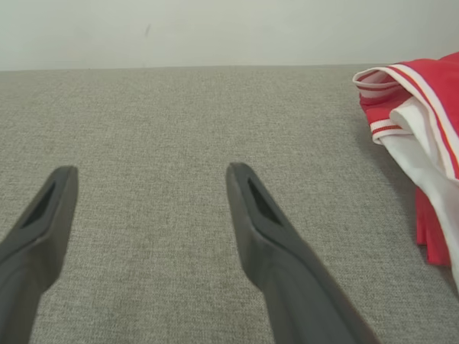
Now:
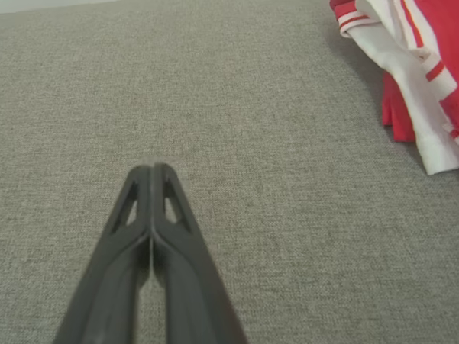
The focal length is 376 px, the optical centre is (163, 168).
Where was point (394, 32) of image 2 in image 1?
[430, 152]
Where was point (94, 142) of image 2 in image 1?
[125, 233]
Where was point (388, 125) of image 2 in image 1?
[422, 244]
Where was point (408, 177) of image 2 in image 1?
[443, 306]
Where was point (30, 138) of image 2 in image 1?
hidden
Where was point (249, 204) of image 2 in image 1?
hidden
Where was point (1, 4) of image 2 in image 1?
[32, 56]
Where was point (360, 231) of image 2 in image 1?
out of view
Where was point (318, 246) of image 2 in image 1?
out of view
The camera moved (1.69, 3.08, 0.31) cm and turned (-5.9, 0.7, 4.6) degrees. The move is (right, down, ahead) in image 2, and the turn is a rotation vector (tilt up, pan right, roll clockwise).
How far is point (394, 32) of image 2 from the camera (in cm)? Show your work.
Same point in image 1: (430, 152)
Lens distortion: small
Corrected for the turn = (430, 152) rotated by (5.9, -0.7, -4.6) degrees = (423, 92)
Disparity in y = 92 - 32 = 60 px
Pixels from centre = 92 - 168 = -76 px
Depth = (focal length * move down - pixels from centre * move ahead) / disparity = (376 * 3.08 - (-76) * 0.31) / 60 = (1158.08 - (-23.56)) / 60 = 1181.64 / 60 = 19.7 cm
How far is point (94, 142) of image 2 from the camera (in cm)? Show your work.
Same point in image 1: (125, 233)
Lens distortion: small
Corrected for the turn = (125, 233) rotated by (5.9, -0.7, -4.6) degrees = (125, 197)
Disparity in y = 197 - 142 = 55 px
Pixels from centre = 197 - 168 = 29 px
Depth = (focal length * move down - pixels from centre * move ahead) / disparity = (376 * 3.08 - 29 * 0.31) / 55 = (1158.08 - 8.99) / 55 = 1149.09 / 55 = 20.9 cm
